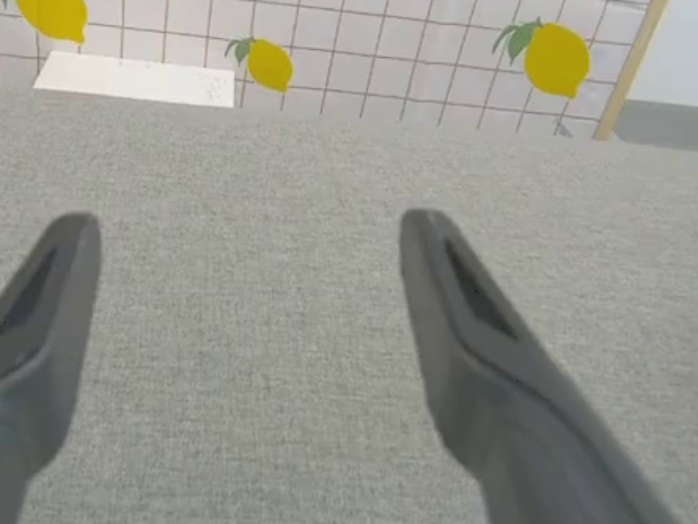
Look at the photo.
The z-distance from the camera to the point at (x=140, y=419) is 21.8 centimeters.
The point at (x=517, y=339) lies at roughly 8.7 centimeters from the camera.
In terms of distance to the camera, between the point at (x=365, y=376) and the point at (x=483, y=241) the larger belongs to the point at (x=483, y=241).
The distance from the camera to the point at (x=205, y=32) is 83.5 centimeters.
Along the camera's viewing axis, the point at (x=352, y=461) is 22.3 centimeters out.
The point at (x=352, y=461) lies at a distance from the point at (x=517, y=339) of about 14.5 centimeters.
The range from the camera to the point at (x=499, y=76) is 91.9 centimeters.
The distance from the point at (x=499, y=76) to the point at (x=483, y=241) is 64.6 centimeters.
